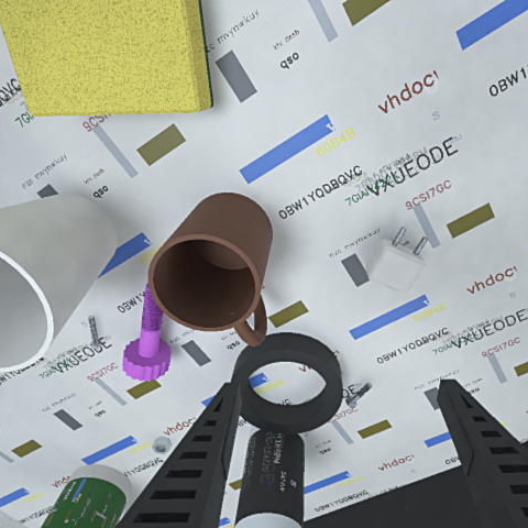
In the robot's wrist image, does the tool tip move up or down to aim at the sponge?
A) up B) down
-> A
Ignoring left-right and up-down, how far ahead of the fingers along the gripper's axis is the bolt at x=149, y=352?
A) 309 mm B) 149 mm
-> B
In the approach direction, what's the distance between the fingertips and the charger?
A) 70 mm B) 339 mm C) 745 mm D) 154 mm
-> D
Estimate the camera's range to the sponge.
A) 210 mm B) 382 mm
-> A
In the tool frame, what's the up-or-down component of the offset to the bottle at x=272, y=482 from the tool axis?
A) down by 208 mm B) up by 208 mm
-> A
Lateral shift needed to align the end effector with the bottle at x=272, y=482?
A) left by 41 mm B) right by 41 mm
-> A
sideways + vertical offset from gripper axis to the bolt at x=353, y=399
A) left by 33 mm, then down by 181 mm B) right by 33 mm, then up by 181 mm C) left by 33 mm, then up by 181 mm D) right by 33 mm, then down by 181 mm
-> D
